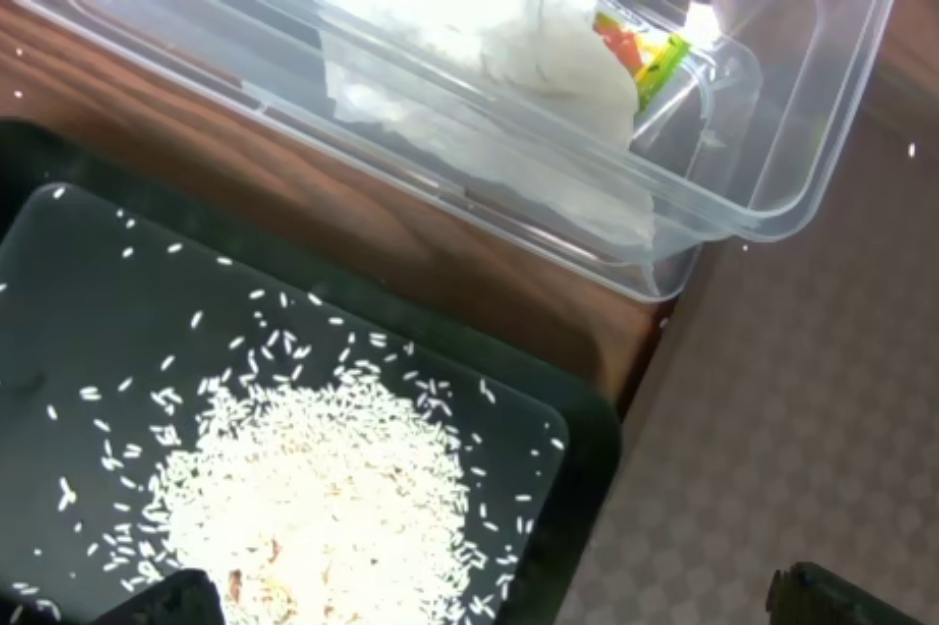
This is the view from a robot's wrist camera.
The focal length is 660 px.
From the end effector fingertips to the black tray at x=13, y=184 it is 27.2 cm.
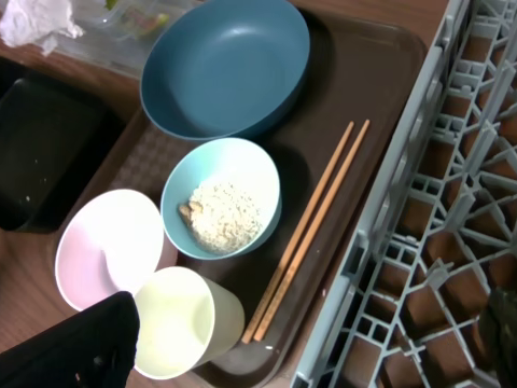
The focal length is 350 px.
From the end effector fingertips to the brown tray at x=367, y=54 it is 36.8 cm.
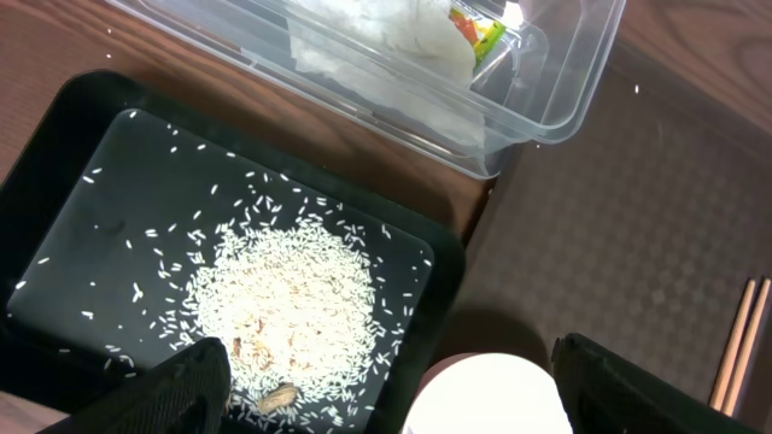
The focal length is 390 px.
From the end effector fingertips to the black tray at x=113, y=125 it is 27.4 cm.
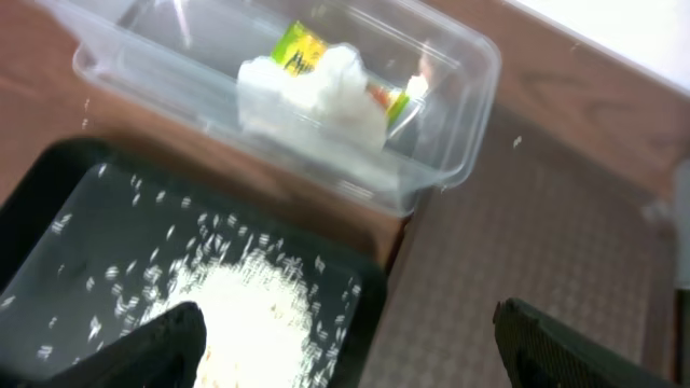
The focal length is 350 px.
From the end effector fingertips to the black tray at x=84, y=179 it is 28.5 cm.
